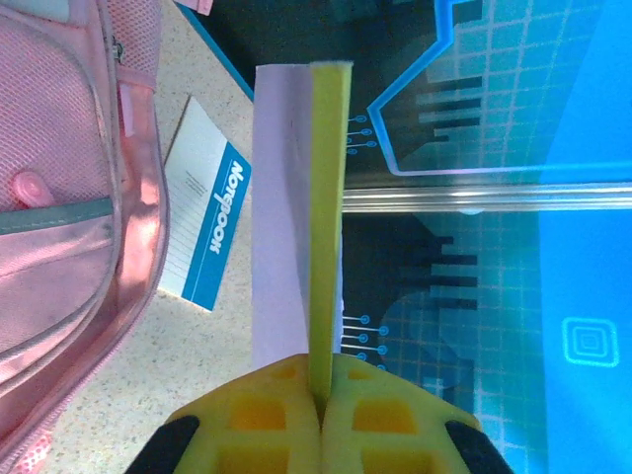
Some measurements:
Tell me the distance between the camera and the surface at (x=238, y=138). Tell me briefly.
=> Roughly 49.7 centimetres from the viewpoint.
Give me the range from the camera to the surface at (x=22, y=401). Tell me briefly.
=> Maybe 19.1 centimetres.
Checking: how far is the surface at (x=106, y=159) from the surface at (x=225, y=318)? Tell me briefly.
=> About 29.9 centimetres, straight-line.
